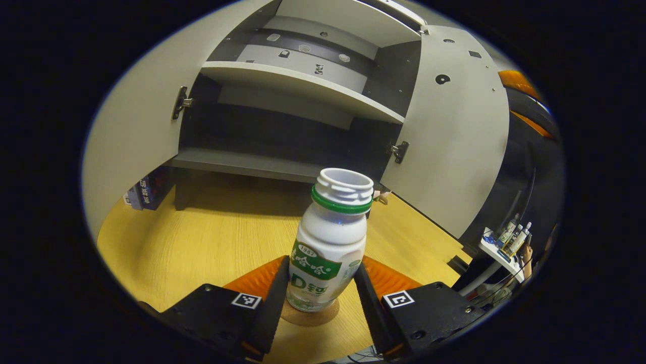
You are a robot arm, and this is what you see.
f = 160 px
Tell me whether pixel (409,144) is closer to the camera than pixel (234,248). Format: JSON
Answer:
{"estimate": false}
Tell me whether pixel (322,116) is closer to the camera than pixel (260,78). Format: JSON
Answer:
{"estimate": false}
Tell me whether pixel (398,109) is closer to the camera than pixel (268,83). Format: JSON
Answer:
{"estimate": false}
